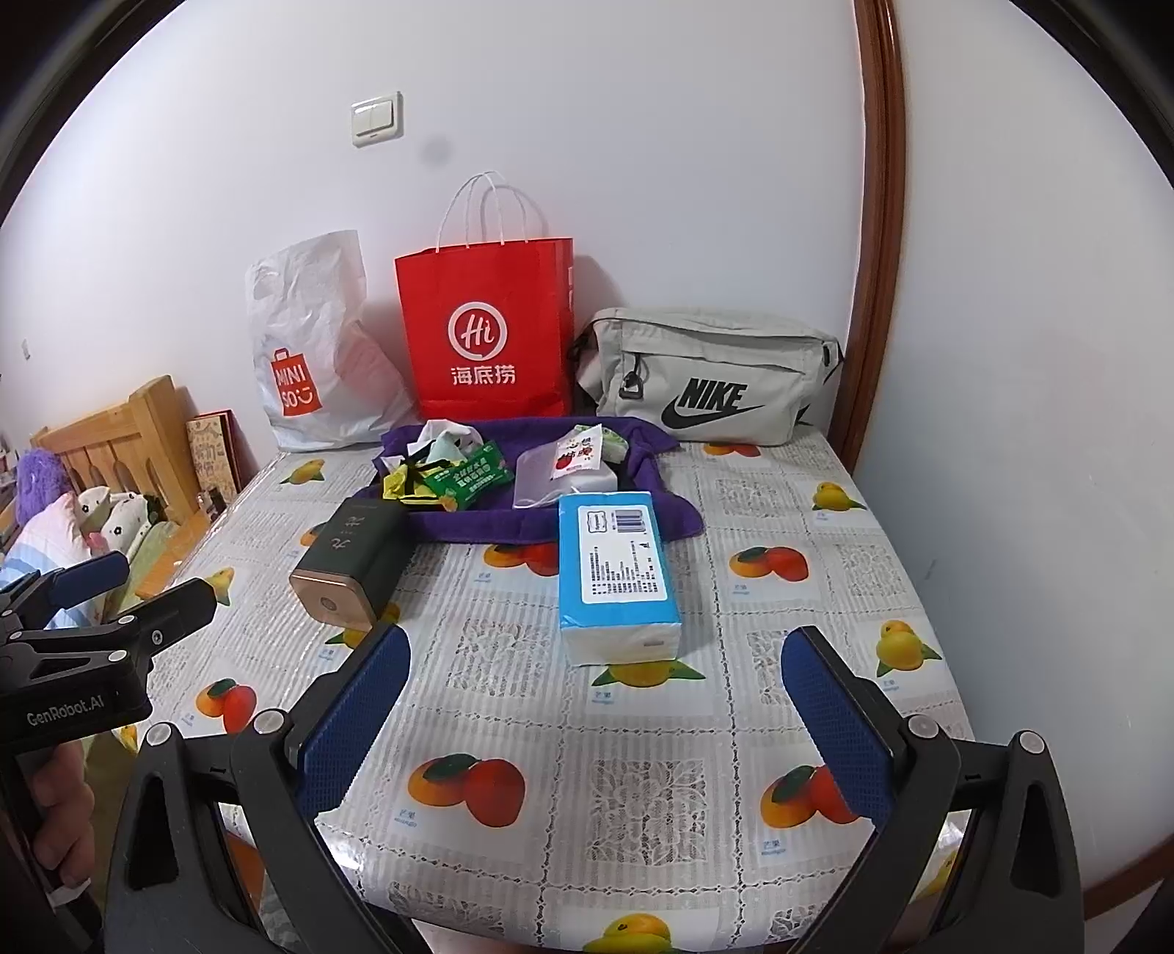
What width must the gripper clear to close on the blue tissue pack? 8.6 cm.
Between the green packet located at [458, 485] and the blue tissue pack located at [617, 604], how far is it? 24.1 cm.
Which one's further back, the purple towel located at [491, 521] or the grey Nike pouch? The grey Nike pouch.
